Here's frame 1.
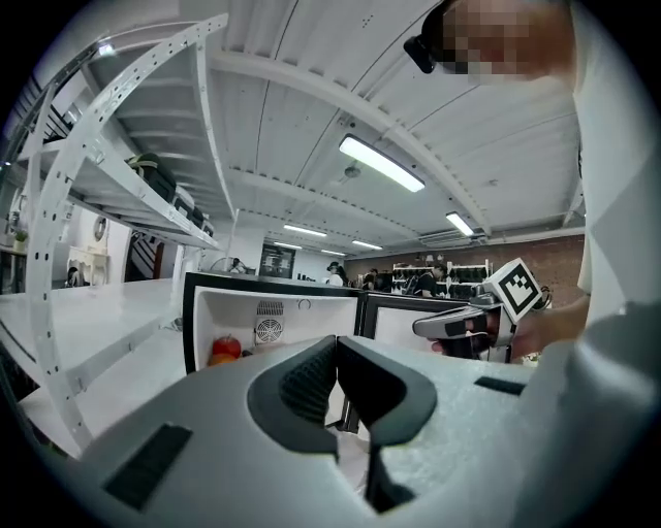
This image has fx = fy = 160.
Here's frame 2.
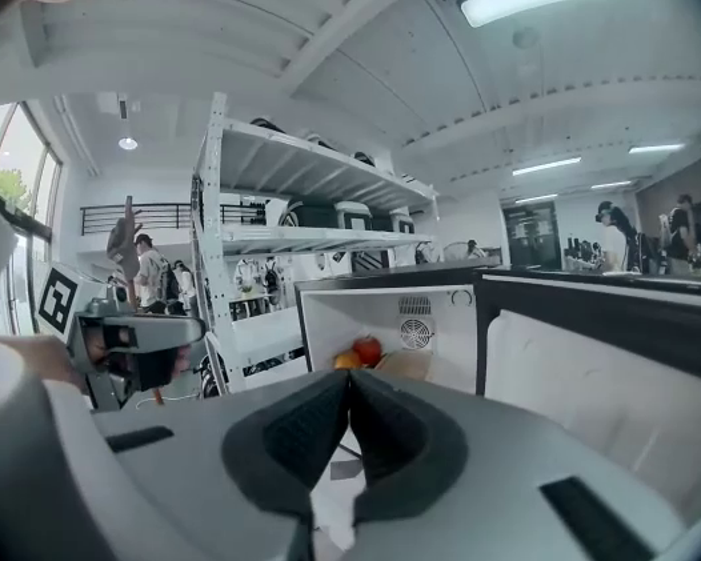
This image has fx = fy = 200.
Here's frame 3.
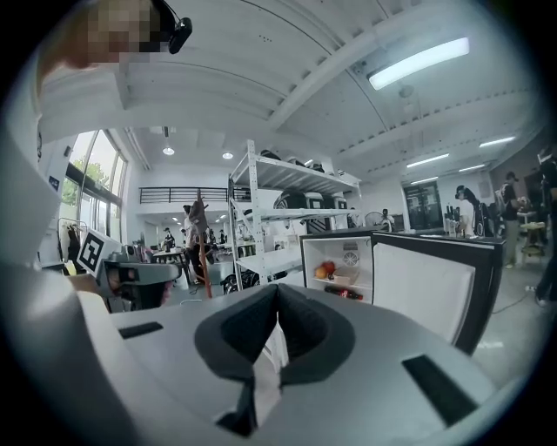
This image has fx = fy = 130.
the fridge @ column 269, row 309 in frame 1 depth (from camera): 0.5 m
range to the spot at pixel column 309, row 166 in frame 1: 2.2 m
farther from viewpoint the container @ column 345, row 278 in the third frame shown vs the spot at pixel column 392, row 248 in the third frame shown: The container @ column 345, row 278 in the third frame shown
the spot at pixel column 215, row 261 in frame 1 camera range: 4.0 m
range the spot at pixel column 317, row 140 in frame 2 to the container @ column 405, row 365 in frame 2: 1.2 m
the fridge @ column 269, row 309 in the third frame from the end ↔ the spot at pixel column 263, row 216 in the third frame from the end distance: 4.4 m
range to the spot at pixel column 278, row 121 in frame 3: 1.6 m
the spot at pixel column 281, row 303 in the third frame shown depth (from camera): 0.1 m
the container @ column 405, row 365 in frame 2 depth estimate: 0.5 m
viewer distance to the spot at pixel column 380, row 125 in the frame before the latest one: 2.0 m
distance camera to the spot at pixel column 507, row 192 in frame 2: 3.8 m
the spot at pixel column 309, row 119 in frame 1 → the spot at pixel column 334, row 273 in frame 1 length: 2.2 m
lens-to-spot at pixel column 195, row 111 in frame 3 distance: 1.2 m
